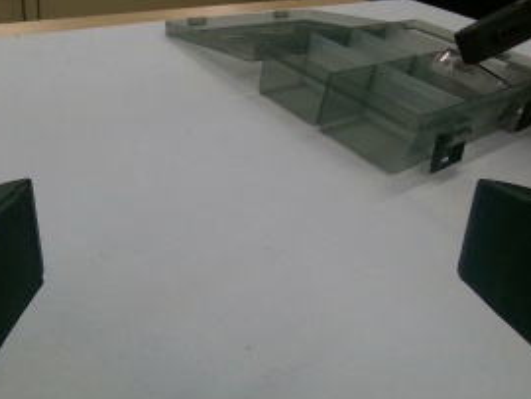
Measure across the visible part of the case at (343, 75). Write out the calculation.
Physical size ≈ 30.4 cm
Endpoints: (180, 20), (507, 131)
Apparent size = √((507 − 180)² + (131 − 20)²) = 345 px
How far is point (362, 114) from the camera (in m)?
0.256
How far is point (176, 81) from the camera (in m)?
0.333
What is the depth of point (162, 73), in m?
0.342
